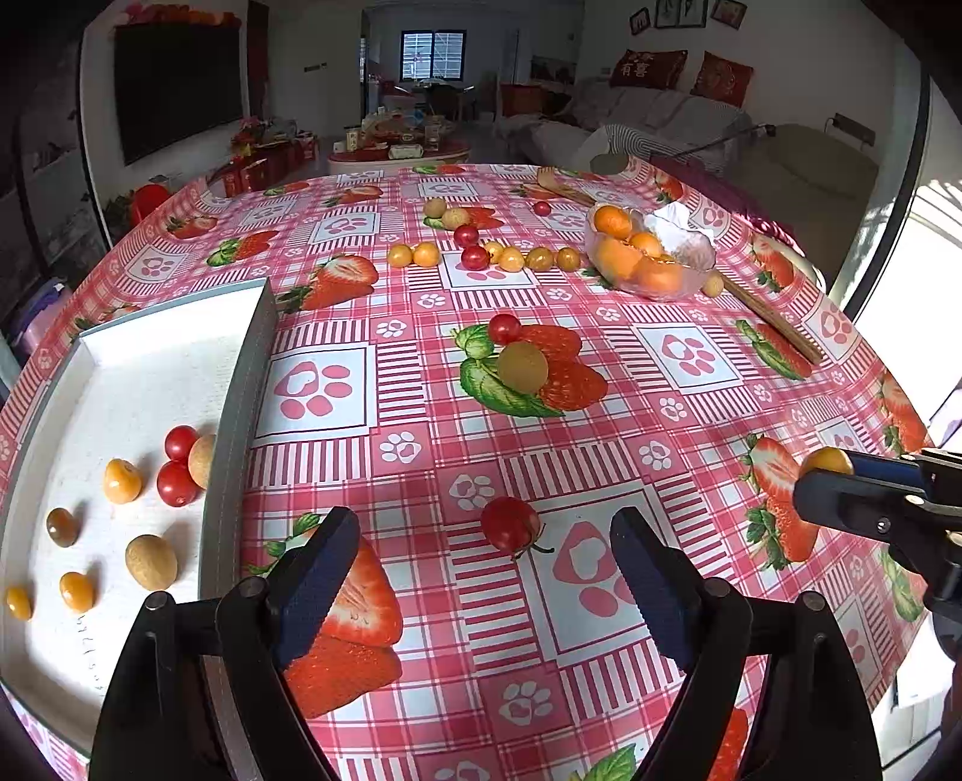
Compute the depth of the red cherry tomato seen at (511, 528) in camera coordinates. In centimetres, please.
That's 14 cm.

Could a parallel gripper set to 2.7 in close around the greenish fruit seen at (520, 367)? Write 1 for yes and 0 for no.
1

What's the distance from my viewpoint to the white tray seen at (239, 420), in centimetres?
Looks like 15 cm.

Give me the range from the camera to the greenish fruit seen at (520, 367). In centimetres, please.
I'd say 19 cm.

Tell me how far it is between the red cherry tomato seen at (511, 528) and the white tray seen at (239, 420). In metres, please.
About 0.14 m.

